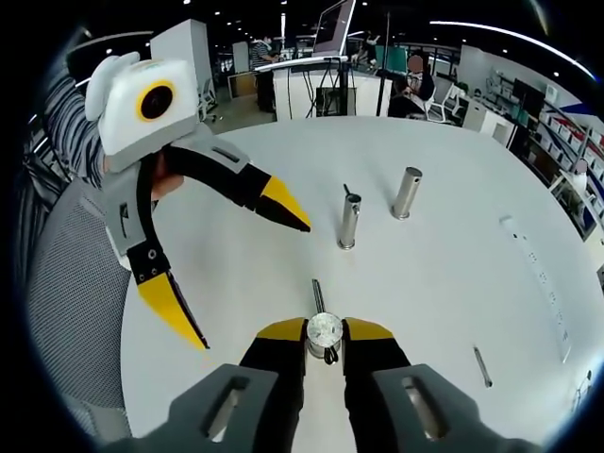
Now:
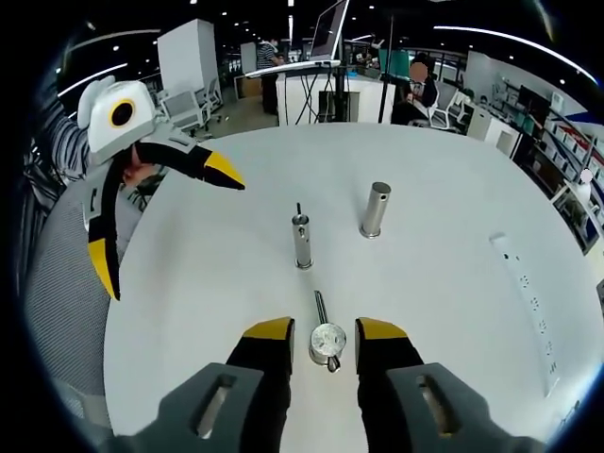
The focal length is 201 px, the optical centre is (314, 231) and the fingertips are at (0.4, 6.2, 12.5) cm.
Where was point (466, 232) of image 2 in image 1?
[478, 215]
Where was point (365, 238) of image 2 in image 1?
[396, 219]
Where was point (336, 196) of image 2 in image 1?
[361, 183]
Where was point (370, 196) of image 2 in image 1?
[403, 180]
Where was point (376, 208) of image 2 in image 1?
[408, 191]
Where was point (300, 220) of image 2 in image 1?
[354, 198]
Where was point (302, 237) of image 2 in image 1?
[356, 214]
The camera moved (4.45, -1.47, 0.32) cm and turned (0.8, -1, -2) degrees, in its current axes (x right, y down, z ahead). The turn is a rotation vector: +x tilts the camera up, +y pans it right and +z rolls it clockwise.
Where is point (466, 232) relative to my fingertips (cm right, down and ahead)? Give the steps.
In image 1: (478, 215)
Lens distortion: too large to triangulate
Depth by eye ≈ 23.1 cm
Right of the camera ≈ 22.3 cm
Down from the camera ≈ 0.2 cm
From the fingertips = (right, down, depth) - fingertips = (22.3, 0.2, 23.1) - (0.4, 6.2, 12.5) = (21.9, -6.0, 10.6) cm
Is that point where the fingertips would close? no
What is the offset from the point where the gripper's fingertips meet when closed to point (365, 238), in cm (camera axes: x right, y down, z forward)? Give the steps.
In image 1: (396, 219)
Lens distortion: too large to triangulate
Depth by eye ≈ 22.6 cm
Right of the camera ≈ 6.0 cm
Down from the camera ≈ 0.8 cm
From the fingertips = (right, down, depth) - fingertips = (6.0, 0.8, 22.6) - (0.4, 6.2, 12.5) = (5.6, -5.4, 10.1) cm
Is that point where the fingertips would close? no
